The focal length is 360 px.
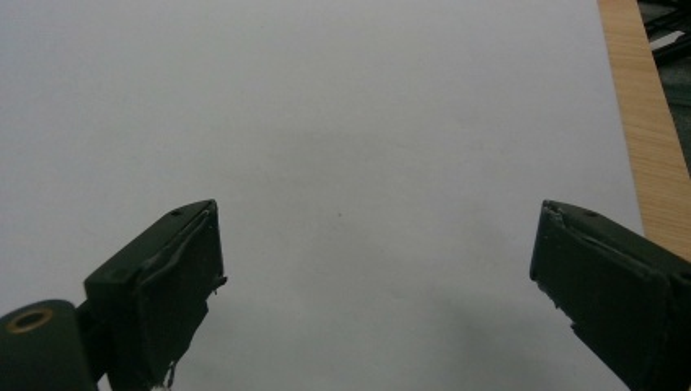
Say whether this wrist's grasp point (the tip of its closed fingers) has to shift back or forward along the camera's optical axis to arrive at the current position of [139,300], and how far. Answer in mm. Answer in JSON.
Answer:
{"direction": "back", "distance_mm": 54}

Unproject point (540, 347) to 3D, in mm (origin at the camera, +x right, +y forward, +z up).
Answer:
(64, 116, -50)

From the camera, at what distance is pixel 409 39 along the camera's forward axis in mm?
202

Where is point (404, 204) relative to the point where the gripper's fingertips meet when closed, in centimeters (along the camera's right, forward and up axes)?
(1.6, 3.2, 0.3)

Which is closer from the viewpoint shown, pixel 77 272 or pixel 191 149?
pixel 77 272

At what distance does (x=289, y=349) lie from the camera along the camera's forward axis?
115 millimetres

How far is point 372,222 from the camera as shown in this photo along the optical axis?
5.52 inches

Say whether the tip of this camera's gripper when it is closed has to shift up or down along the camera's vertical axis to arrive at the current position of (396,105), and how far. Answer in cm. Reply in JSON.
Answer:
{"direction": "up", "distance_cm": 5.1}

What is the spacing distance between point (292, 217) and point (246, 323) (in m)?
0.042

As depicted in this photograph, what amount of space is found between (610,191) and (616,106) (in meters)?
0.056

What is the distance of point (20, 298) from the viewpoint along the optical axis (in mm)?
125

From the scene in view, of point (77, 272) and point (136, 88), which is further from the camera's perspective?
point (136, 88)

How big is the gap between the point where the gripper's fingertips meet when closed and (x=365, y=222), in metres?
0.028

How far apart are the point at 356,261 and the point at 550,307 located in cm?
6.9

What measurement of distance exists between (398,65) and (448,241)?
10.4 cm

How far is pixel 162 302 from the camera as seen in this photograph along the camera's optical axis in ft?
0.211

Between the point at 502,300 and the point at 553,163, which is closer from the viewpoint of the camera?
the point at 502,300

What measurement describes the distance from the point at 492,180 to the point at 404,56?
0.088 m

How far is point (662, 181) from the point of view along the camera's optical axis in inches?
6.12

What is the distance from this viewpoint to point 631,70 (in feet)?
0.647

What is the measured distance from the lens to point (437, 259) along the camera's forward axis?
132 millimetres

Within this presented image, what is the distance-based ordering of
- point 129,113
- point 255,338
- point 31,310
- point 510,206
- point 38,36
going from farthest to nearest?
point 38,36 → point 129,113 → point 510,206 → point 255,338 → point 31,310

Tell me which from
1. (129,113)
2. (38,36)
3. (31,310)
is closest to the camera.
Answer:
(31,310)

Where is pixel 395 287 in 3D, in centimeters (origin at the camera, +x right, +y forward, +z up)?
(1.8, 12.6, -3.3)

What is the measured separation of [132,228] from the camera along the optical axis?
0.139 meters

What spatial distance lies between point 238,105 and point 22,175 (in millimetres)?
98

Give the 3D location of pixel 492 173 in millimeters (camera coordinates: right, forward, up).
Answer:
(64, 153, 9)
